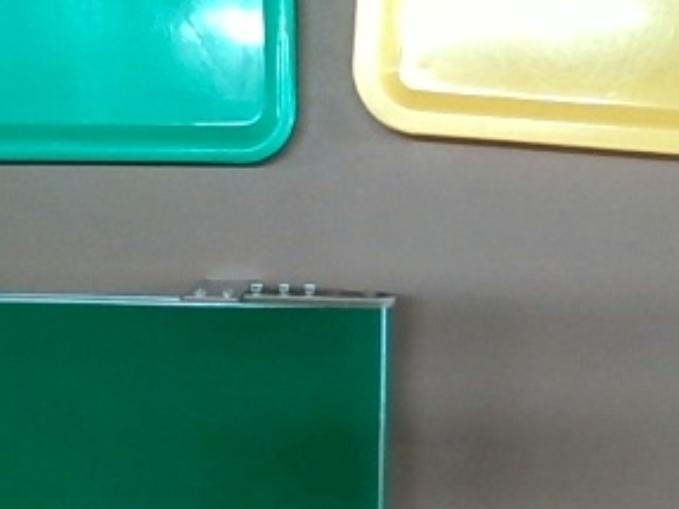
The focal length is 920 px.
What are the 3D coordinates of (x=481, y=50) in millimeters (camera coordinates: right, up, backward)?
(83, 117, -532)

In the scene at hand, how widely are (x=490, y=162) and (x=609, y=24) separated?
0.103 m

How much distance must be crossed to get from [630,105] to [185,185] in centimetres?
26.8

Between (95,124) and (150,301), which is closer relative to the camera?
(150,301)

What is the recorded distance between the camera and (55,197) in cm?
57.2

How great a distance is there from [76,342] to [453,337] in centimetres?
21.8

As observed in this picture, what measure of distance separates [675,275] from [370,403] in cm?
20.0

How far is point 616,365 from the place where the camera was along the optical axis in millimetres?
548

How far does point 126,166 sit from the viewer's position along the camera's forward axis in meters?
0.565

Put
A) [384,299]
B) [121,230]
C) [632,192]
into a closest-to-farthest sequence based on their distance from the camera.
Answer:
[384,299] → [632,192] → [121,230]

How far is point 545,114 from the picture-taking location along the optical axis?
0.519 metres

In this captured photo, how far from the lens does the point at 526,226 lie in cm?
54.3

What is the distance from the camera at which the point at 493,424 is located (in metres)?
0.561

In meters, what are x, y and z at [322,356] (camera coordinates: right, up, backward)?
(-0.008, -0.055, -0.495)

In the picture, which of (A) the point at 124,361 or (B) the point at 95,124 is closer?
(A) the point at 124,361

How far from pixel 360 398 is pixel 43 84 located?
0.269 meters

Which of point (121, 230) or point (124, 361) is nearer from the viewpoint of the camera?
point (124, 361)

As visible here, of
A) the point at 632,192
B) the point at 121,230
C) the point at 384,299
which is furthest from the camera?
the point at 121,230

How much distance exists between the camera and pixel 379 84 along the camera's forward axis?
0.516 metres

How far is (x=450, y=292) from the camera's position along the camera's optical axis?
0.553 meters

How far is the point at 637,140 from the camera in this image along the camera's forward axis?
507 mm

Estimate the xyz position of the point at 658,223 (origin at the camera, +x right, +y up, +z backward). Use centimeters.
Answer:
(19.0, 1.8, -53.5)

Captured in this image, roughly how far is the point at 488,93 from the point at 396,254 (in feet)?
0.358
